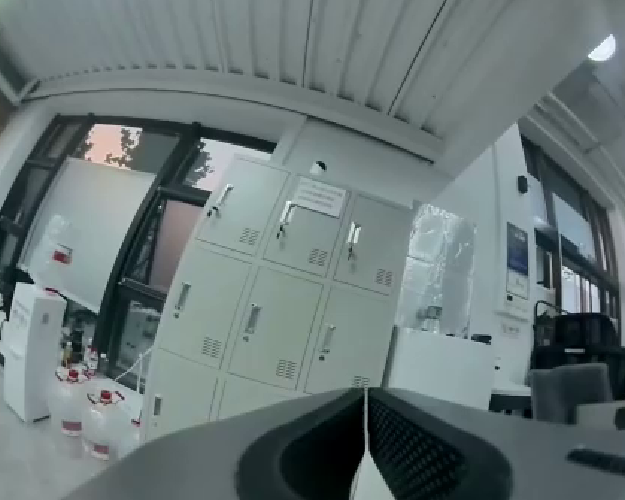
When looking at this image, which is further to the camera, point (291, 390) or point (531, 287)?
point (531, 287)

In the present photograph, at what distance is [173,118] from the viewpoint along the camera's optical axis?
6.635 ft

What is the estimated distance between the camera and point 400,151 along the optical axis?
5.621ft

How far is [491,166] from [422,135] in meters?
0.905

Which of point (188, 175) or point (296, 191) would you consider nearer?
point (296, 191)

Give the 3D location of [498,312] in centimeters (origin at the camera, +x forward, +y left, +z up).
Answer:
(131.0, -141.6, -46.5)

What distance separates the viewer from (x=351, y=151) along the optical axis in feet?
5.486

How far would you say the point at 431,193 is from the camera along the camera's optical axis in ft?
5.254

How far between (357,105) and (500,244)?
168.2cm

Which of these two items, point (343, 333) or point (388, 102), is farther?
point (388, 102)

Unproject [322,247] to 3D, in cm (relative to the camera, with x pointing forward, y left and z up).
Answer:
(93.2, -4.2, 1.3)

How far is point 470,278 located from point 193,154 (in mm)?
2372

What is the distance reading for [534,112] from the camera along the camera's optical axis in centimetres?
225.1

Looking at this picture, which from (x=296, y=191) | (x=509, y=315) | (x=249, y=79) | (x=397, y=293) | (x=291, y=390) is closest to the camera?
(x=291, y=390)

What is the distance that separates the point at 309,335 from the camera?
2.683ft

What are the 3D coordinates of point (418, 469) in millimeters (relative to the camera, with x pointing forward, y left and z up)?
(51, -33, -77)

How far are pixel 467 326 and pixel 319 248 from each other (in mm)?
827

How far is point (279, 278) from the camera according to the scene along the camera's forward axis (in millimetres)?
883

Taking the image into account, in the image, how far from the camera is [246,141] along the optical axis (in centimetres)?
199.6

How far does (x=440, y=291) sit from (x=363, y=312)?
43.4cm

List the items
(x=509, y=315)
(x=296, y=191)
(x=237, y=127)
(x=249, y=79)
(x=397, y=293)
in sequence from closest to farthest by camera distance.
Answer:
1. (x=397, y=293)
2. (x=296, y=191)
3. (x=509, y=315)
4. (x=249, y=79)
5. (x=237, y=127)

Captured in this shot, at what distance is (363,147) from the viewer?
1.697 m

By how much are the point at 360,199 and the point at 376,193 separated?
24.61 inches
